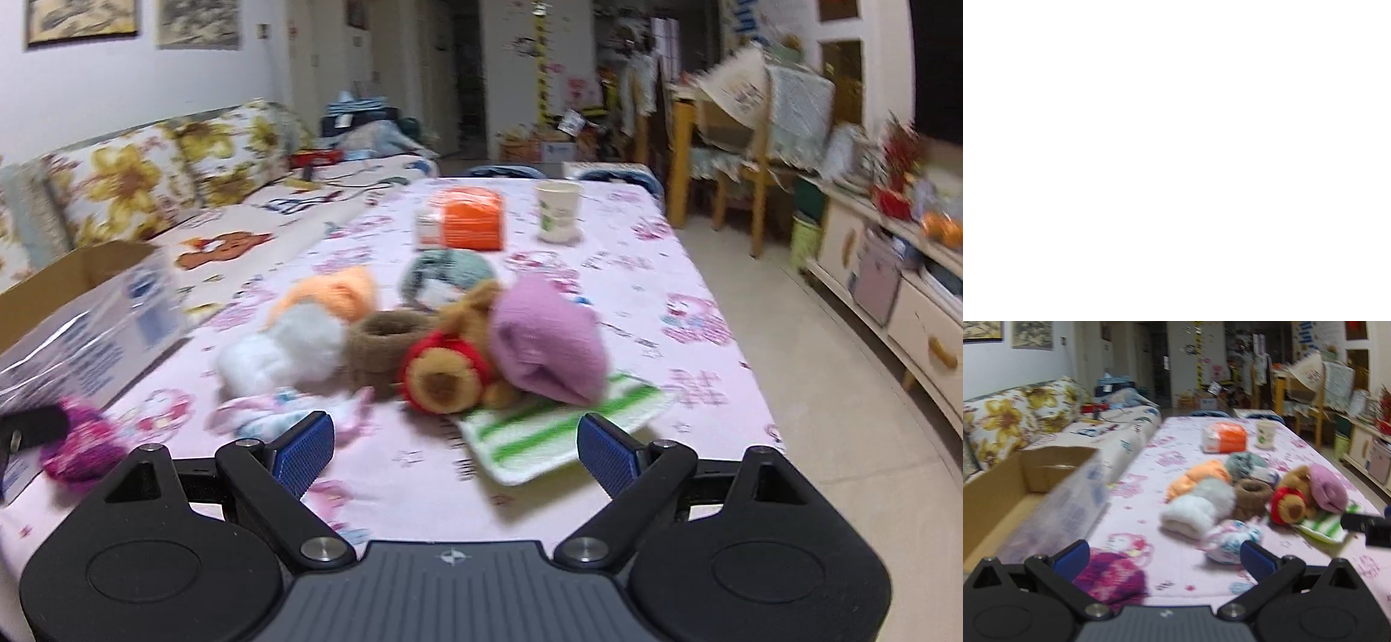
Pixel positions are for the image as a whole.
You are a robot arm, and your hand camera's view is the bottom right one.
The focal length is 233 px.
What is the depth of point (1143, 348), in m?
3.74
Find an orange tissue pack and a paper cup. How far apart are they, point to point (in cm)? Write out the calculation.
Orange tissue pack: at (1225, 436), depth ≈ 57.3 cm
Paper cup: at (1265, 433), depth ≈ 59.5 cm
Gap in the image plane ≈ 12.8 cm
Depth gap = 59.5 − 57.3 = 2.2 cm
Straight-line distance = √(gap in the image plane² + depth gap²) = √(12.8² + 2.2²) = 13.0 cm
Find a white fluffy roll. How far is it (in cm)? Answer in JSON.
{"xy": [1195, 506], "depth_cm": 29.9}
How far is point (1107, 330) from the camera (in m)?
2.63
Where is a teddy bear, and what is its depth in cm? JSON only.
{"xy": [1290, 501], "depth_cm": 28.9}
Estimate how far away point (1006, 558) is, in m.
0.16
